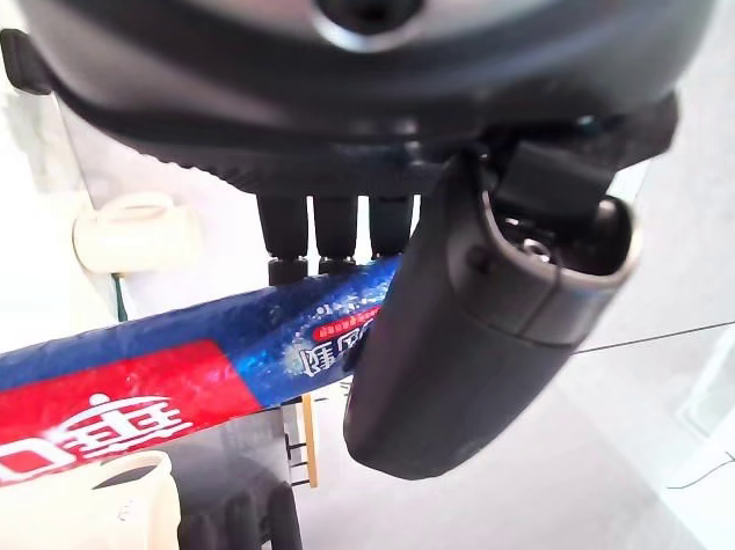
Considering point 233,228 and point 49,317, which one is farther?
point 233,228

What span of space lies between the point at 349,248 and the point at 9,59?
1.292 feet

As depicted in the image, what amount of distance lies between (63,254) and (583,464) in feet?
3.624

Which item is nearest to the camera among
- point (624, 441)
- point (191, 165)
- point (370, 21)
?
point (370, 21)

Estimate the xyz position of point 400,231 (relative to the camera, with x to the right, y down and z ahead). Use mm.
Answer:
(13, -17, 133)

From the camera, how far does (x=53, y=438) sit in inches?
3.08

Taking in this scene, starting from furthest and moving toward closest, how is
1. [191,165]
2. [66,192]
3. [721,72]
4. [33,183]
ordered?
[721,72] → [66,192] → [33,183] → [191,165]

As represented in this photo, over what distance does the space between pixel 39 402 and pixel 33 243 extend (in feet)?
1.250

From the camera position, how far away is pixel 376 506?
2.574 feet

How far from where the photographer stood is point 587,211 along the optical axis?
0.052m

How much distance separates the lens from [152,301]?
51.6cm

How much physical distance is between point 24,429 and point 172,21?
92 mm

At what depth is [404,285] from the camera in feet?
0.210

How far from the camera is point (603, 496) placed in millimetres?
946

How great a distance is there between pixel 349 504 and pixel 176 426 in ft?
2.709

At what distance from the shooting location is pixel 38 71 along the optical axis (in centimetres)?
31.0

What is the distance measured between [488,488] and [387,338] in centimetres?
94.8

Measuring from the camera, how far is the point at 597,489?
920 millimetres

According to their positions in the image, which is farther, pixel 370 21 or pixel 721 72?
pixel 721 72

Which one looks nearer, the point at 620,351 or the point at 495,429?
the point at 495,429

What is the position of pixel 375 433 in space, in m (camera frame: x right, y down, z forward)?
(0.002, 0.035, 0.077)

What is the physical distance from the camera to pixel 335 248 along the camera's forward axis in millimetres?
132

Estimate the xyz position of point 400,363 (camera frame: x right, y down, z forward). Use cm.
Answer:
(0.6, 1.7, 6.5)
